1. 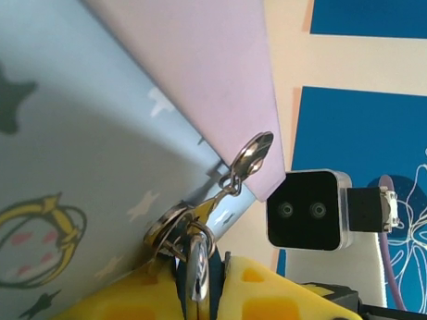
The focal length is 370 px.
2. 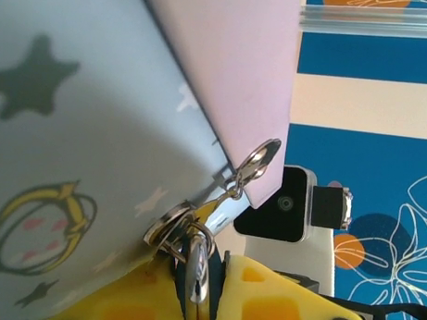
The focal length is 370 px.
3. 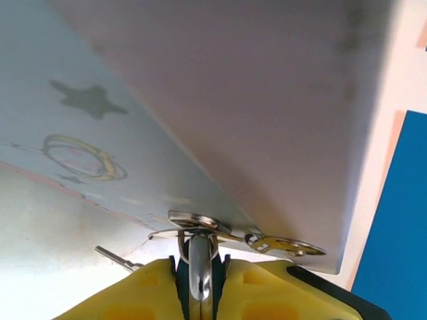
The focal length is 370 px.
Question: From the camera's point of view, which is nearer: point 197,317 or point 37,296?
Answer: point 197,317

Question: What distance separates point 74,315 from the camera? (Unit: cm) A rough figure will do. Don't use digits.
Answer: seven centimetres

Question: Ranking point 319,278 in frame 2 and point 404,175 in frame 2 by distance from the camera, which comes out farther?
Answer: point 404,175 in frame 2

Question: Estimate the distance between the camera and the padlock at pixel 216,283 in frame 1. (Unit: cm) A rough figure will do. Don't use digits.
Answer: eight centimetres

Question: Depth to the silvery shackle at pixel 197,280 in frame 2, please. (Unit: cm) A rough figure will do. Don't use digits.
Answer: seven centimetres

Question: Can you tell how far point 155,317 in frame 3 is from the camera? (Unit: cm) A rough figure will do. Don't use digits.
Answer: seven centimetres

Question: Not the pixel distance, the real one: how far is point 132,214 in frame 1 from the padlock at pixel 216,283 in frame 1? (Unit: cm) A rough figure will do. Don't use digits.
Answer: two centimetres

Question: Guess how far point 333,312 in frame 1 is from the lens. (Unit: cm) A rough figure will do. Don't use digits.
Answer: seven centimetres

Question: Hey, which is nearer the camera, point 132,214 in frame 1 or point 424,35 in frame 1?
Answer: point 132,214 in frame 1

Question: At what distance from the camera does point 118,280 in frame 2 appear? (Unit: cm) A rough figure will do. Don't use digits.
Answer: eight centimetres

